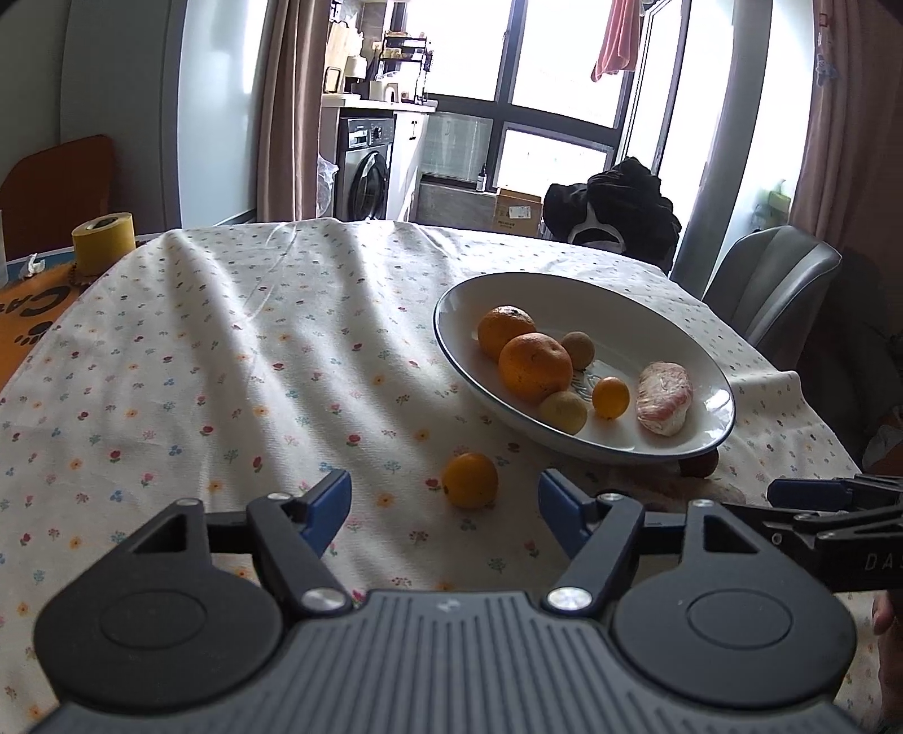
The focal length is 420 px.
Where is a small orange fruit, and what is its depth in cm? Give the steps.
Pixel: (468, 477)
Edge pixels: (441, 481), (498, 481)
Span in the image = 498 - 441 = 57 px
Real span ≈ 2.5 cm
Distance from the camera = focal length * real span / span in the image = 420 * 2.5 / 57 = 18.4 cm
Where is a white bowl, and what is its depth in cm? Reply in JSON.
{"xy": [628, 335], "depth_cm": 31.6}
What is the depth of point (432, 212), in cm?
279.2
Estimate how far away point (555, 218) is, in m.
1.217
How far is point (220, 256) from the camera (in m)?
0.386
